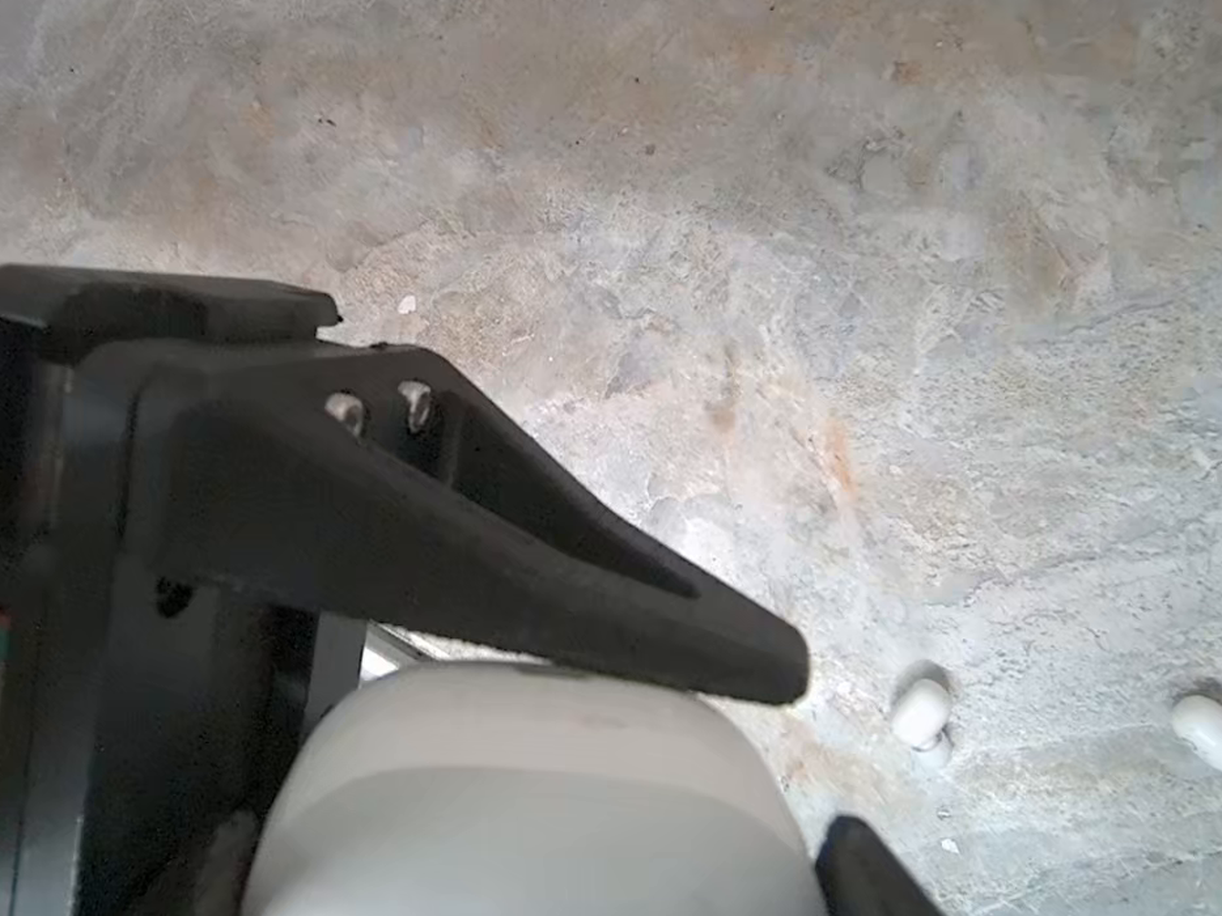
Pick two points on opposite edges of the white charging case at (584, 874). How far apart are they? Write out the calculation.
Actual size ≈ 5.4 cm
Edge pixels: (250, 874), (814, 874)
Size in the image = 814 − 250 = 564 px
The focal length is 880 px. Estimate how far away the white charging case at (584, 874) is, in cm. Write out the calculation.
Distance = focal length × actual size / size in the image = 880 × 5.4 / 564 = 8.4 cm
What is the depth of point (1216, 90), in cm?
25.8
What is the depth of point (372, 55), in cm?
37.3
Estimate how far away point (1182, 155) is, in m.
0.26
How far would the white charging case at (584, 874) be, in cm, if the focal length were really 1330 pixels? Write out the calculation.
Distance = focal length × actual size / size in the image = 1330 × 5.4 / 564 = 12.7 cm
